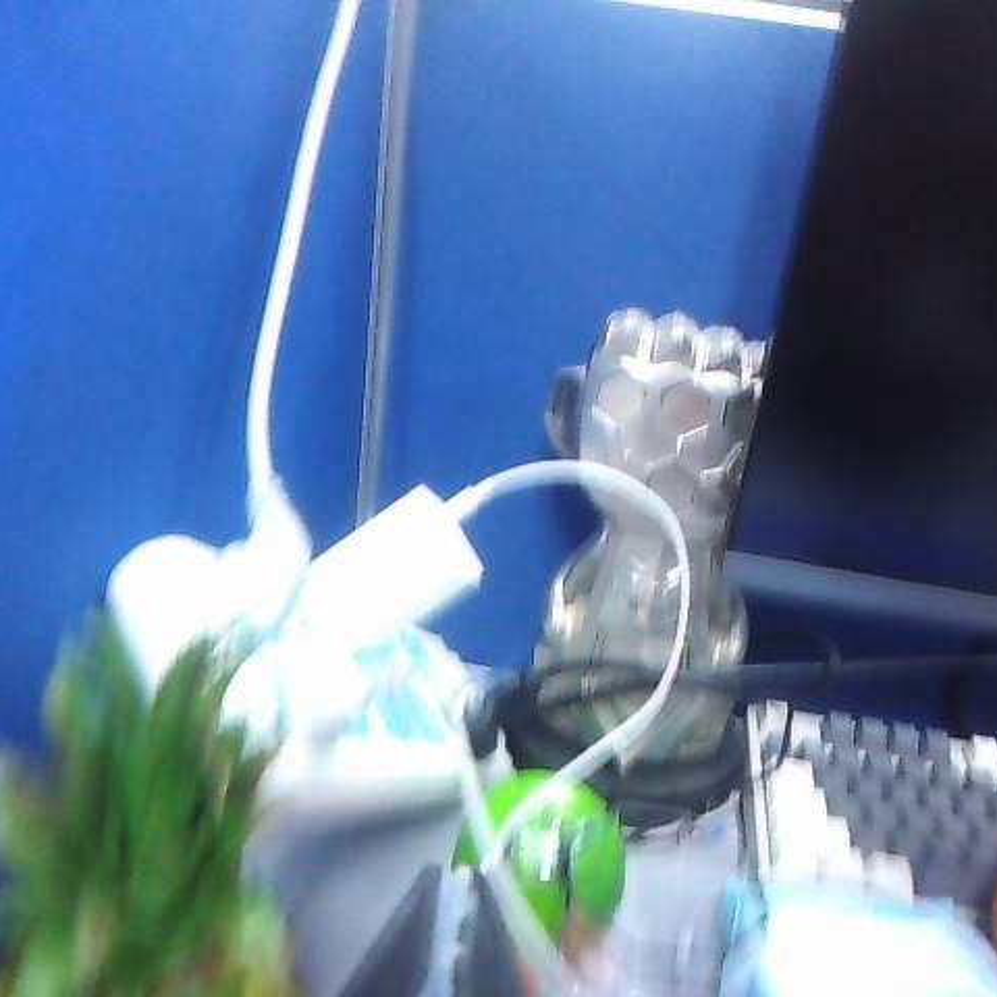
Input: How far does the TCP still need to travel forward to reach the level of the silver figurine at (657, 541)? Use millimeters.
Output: 368 mm
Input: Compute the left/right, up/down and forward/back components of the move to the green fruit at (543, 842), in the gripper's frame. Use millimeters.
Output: Right: 6 mm / down: 258 mm / forward: 230 mm
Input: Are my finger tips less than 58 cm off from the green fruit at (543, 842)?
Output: Yes
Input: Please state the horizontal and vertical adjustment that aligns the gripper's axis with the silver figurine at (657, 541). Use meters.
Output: Right: 0.066 m / down: 0.184 m
